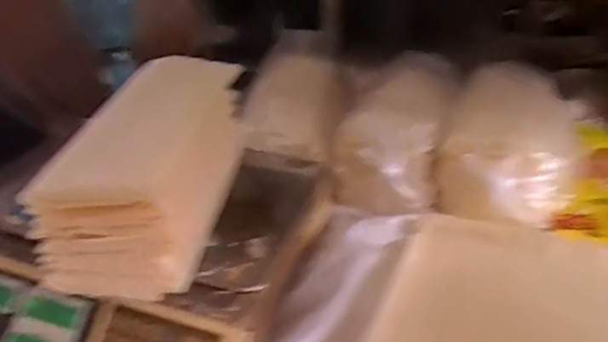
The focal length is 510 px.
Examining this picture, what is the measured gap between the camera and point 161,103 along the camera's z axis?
1.575 ft

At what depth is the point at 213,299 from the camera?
1.513ft

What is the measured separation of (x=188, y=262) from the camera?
42.6 cm

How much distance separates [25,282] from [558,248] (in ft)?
1.806

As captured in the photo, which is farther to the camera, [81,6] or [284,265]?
[81,6]

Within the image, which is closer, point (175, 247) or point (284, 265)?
point (175, 247)

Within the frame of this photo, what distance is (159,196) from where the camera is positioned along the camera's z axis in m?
0.419

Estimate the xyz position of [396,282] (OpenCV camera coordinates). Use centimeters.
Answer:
(9.9, 11.9, 54.6)

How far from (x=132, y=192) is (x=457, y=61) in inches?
45.22

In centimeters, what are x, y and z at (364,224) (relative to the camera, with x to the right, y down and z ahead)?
(7.5, 6.6, 64.0)

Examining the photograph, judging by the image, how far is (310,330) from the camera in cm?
49.6

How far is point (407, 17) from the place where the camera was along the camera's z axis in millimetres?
1316

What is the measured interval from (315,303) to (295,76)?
0.432 m

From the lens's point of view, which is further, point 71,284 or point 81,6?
point 81,6

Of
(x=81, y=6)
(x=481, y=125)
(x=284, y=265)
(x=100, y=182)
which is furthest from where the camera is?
(x=81, y=6)

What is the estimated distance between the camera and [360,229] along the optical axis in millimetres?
629

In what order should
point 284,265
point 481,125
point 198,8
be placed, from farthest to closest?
point 198,8, point 481,125, point 284,265

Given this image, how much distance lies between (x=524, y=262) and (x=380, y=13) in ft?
2.939

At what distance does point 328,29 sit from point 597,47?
29.26 inches

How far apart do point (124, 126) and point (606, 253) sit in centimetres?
51.4

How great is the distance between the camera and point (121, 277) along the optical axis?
425 millimetres

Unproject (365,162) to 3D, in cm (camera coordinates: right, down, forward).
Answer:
(8.0, -1.0, 66.3)

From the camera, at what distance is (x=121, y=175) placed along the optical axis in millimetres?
415
